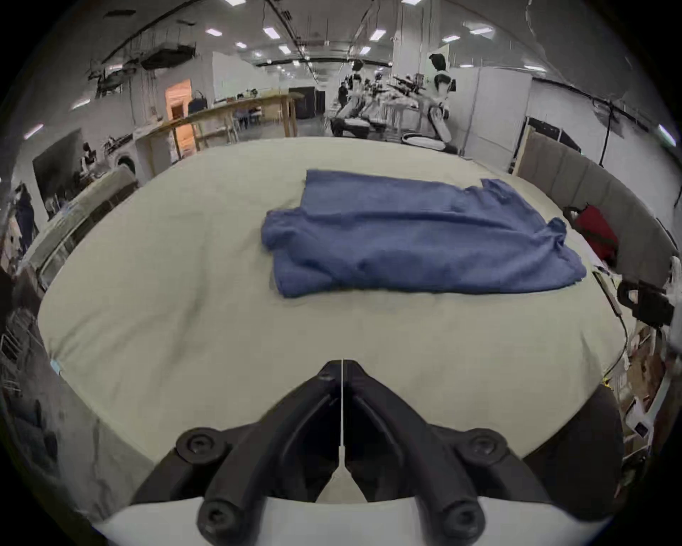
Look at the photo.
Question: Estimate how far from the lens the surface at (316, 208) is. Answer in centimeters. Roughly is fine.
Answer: about 30 cm

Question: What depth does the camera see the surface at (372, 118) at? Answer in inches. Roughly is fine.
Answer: about 143 in

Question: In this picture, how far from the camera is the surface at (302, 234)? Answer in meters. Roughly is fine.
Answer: about 0.24 m

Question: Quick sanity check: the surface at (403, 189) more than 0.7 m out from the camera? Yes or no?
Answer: no

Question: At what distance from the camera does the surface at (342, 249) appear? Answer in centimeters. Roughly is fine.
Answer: about 23 cm

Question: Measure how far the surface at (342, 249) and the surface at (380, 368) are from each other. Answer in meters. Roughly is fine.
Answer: about 0.14 m

